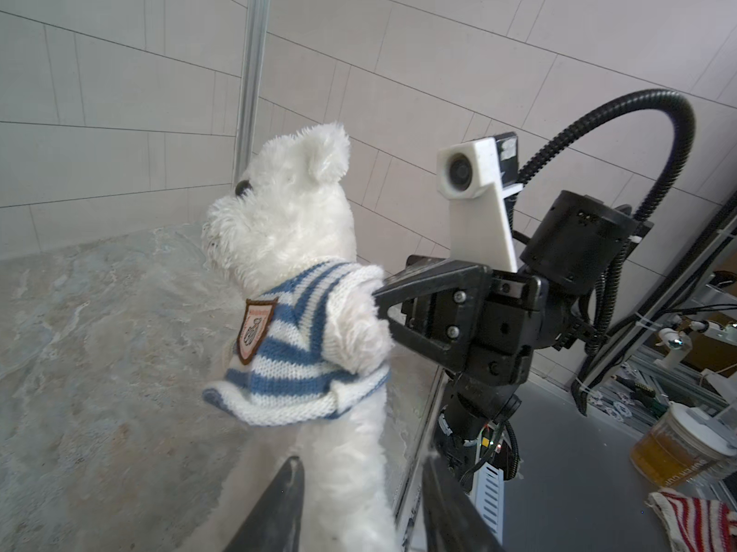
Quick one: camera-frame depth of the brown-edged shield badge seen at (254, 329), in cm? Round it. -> 15cm
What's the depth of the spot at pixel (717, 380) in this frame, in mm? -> 964mm
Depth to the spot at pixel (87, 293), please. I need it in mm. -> 495mm
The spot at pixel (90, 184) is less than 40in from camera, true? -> Yes
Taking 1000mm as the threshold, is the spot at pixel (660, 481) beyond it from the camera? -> No
